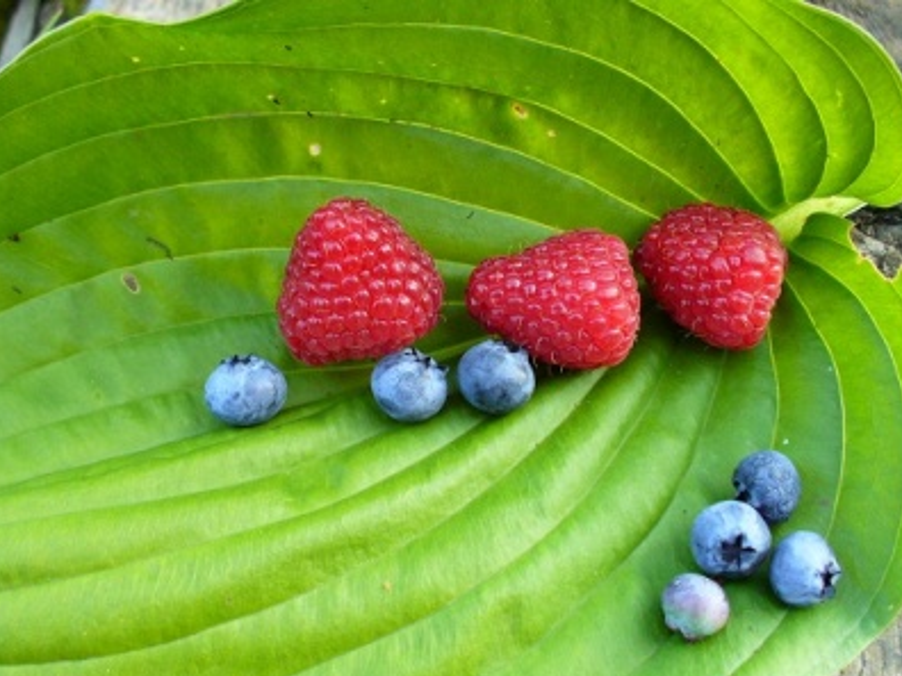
1. Not the length, the width: how wide is the blue blueberry at 244,390 in centimetres?
Approx. 1.1 centimetres
2. I'm curious how wide the ripe red raspberry at 561,299 is. Measure in centimetres.
Approx. 1.8 centimetres
